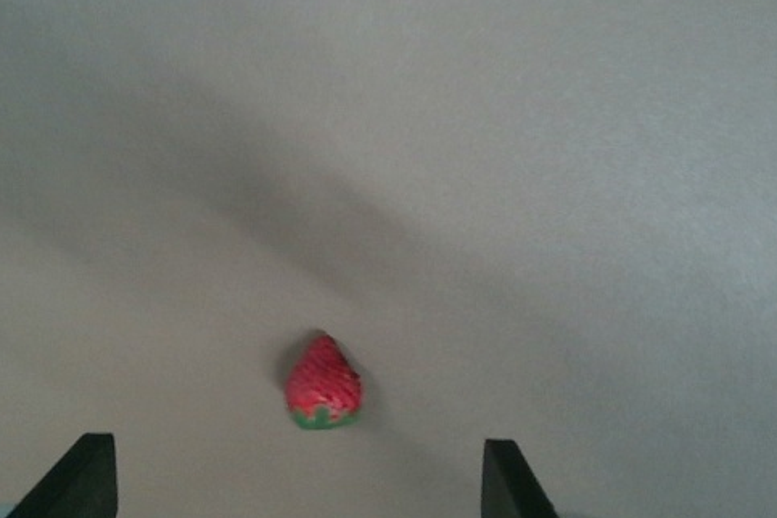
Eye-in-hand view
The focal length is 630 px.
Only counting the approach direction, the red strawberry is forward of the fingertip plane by 77 mm.
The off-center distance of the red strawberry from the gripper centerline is 4 mm right.
